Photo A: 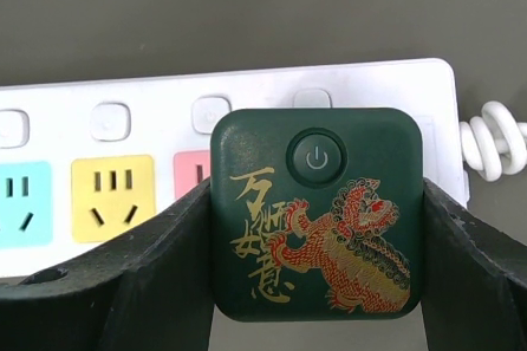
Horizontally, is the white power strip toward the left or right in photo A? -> left
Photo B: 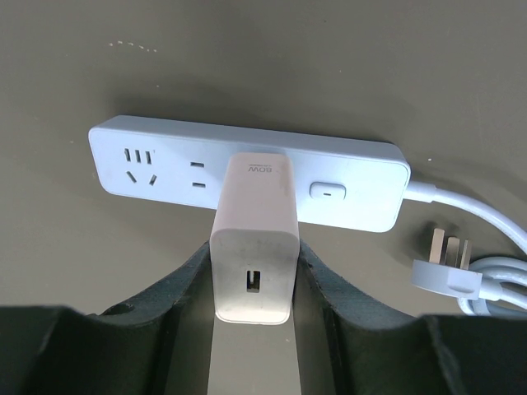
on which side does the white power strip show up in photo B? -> right
